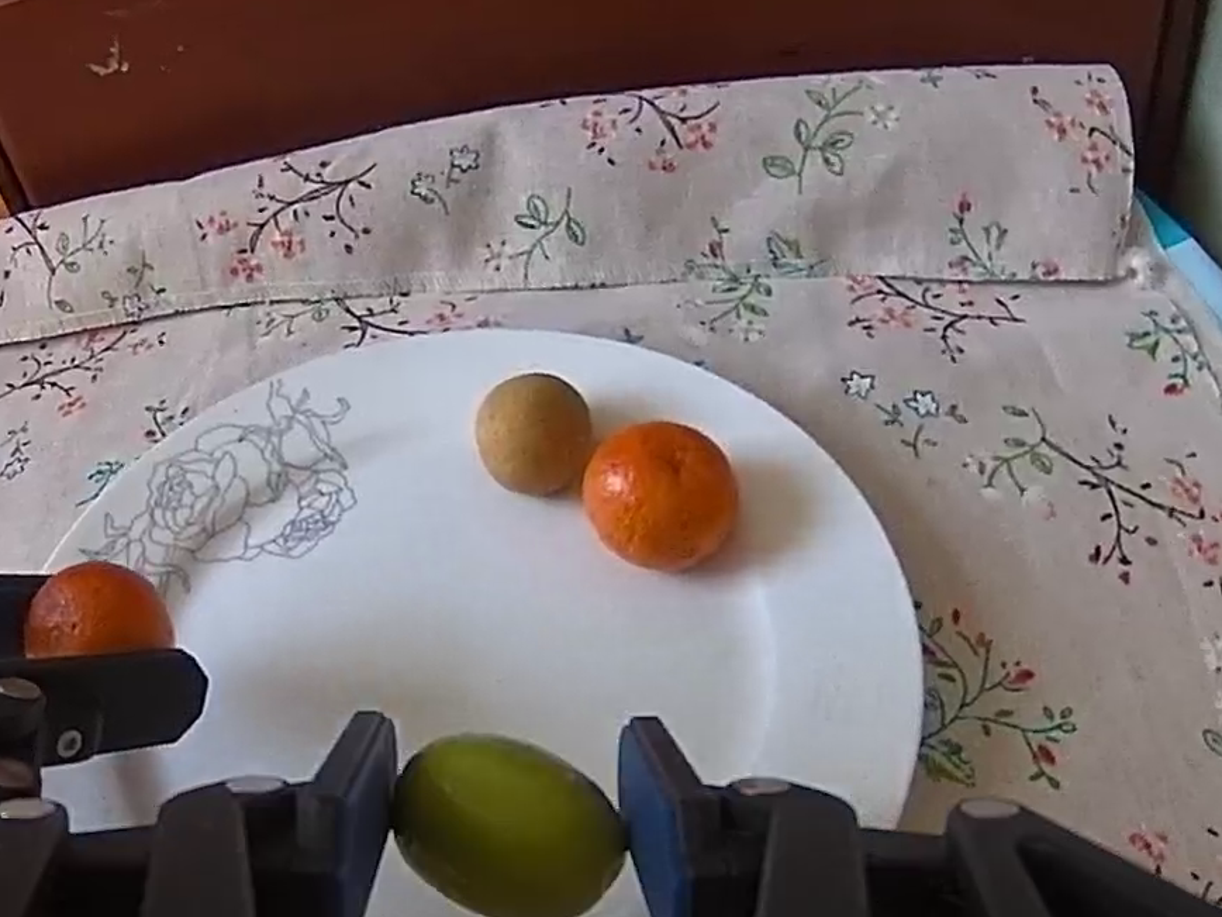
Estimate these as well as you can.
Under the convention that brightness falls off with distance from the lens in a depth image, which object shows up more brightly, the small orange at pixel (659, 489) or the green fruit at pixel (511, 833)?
The green fruit

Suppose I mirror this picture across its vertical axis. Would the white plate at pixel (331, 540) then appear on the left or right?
Right

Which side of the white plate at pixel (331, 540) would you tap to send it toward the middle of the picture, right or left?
Left

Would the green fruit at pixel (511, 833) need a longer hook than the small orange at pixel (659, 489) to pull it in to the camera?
No

